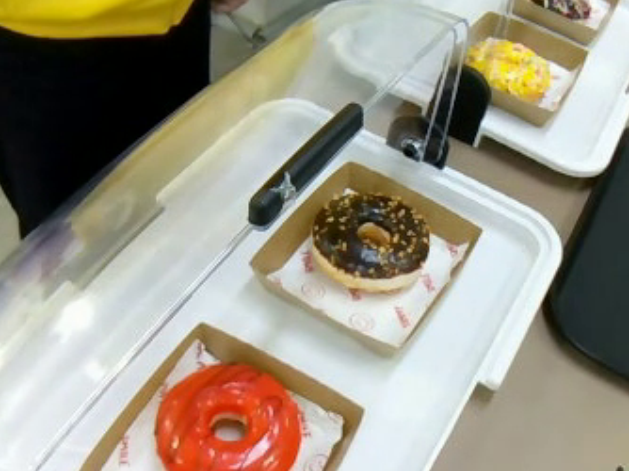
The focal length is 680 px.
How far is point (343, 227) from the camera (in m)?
0.523
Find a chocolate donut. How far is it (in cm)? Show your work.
Location: (370, 240)
Edge pixels: (313, 238), (428, 246)
Size in the image = √((428 − 313)² + (246 − 238)²) = 115 px
True size ≈ 8.9 cm
Distance from the camera = focal length × true size / size in the image = 680 × 8.9 / 115 = 52.6 cm
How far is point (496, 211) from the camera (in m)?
0.577
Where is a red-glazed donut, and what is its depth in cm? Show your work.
Location: (245, 466)
Edge pixels: (159, 414), (298, 447)
Size in the image = √((298 − 159)² + (447 − 414)²) = 143 px
True size ≈ 8.9 cm
Distance from the camera = focal length × true size / size in the image = 680 × 8.9 / 143 = 42.3 cm
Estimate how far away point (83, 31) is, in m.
0.664
